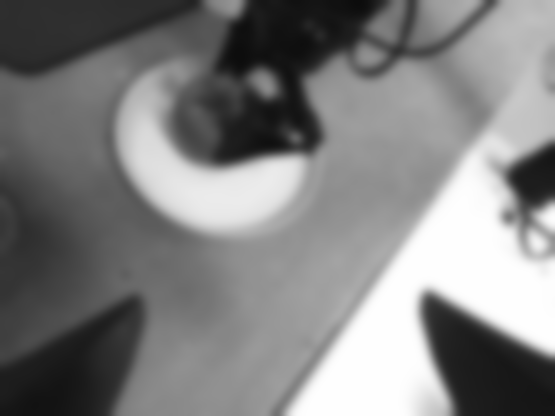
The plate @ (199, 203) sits 13.5 inches from the camera.
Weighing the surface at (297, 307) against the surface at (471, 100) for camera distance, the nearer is the surface at (297, 307).
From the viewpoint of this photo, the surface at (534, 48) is 25.1 inches away.
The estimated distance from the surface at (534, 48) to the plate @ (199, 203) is 24.2 inches.
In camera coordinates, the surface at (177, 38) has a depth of 16.0 inches.
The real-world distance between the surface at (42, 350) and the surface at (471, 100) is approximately 22.2 inches.
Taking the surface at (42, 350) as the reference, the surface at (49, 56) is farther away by 10.1 inches.
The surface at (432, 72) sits 20.7 inches from the camera.
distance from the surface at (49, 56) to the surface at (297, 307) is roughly 12.1 inches
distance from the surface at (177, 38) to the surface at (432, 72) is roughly 12.9 inches
